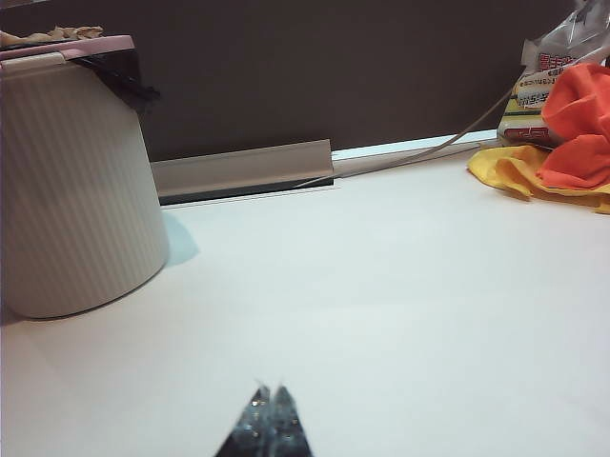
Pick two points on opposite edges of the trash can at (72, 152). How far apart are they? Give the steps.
Actual span ≈ 26.5 cm
Opposite edges: (60, 42), (89, 309)
Apparent span = √((89 - 60)² + (309 - 42)²) = 269 px
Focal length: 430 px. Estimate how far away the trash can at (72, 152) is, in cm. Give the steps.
Distance = focal length × actual span / apparent span = 430 × 26.5 / 269 = 42.4 cm
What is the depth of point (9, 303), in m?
0.471
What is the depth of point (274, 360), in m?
0.357
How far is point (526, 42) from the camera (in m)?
0.730
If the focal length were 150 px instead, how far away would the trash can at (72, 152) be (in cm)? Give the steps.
Distance = focal length × actual span / apparent span = 150 × 26.5 / 269 = 14.8 cm
